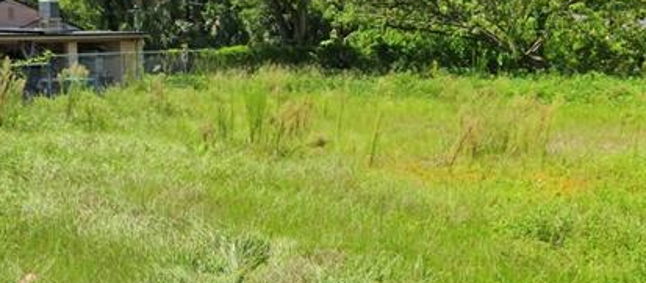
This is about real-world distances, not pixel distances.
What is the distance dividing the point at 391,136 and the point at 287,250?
19.0 ft

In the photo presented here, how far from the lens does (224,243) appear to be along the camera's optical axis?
517 centimetres

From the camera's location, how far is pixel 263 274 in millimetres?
4574

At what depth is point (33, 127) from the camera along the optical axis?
11303 mm

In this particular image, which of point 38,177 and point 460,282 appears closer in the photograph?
point 460,282

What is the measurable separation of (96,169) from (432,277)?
4689mm

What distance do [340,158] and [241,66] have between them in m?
14.3

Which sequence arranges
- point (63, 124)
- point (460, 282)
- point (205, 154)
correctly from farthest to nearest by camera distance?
1. point (63, 124)
2. point (205, 154)
3. point (460, 282)

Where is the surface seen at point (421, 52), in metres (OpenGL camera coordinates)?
(3.67, 3.27, -23.07)

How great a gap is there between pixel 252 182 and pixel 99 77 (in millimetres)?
13312

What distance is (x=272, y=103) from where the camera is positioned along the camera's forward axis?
40.3 ft

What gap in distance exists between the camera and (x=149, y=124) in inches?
460

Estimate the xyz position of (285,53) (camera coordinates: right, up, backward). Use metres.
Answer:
(-1.26, 3.33, -24.44)

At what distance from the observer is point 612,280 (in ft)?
14.1

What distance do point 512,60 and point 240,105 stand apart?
34.4 feet

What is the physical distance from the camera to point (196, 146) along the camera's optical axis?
9.70m

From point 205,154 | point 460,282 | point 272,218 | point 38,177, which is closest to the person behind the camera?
point 460,282

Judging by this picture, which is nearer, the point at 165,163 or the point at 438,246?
the point at 438,246

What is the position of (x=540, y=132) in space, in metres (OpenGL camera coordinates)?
(3.21, 0.14, -9.13)

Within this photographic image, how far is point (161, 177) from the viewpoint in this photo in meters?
7.42

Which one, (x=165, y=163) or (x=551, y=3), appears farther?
(x=551, y=3)

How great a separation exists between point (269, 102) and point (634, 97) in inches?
316

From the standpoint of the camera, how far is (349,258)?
192 inches
